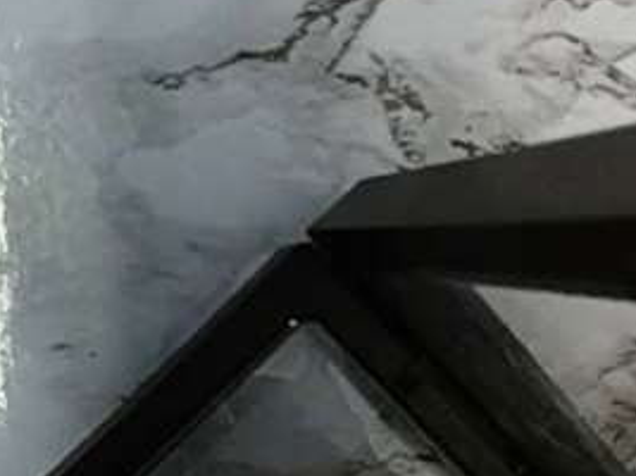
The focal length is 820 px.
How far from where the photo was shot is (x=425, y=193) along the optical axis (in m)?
0.08

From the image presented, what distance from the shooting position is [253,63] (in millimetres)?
109

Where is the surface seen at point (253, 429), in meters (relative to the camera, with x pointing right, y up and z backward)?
(-0.008, -0.026, -0.108)

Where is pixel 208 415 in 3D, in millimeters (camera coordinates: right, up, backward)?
(-13, -22, -102)

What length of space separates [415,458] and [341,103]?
51mm

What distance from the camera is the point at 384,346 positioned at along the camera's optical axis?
0.10 metres

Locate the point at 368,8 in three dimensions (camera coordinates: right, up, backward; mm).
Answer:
(8, 32, -112)

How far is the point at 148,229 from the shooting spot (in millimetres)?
106

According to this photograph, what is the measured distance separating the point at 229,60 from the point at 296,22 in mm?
11

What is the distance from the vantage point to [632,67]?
0.407ft

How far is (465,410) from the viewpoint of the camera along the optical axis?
0.11m

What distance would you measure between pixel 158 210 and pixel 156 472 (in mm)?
35

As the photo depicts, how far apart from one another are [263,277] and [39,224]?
3.0cm

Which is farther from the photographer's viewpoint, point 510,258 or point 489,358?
point 489,358

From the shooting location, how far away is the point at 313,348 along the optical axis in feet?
0.35

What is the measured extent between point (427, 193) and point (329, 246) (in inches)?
0.91

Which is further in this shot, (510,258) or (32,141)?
(32,141)

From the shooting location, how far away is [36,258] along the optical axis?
102 millimetres

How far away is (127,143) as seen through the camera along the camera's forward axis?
0.343 ft

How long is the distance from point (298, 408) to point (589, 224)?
65 mm
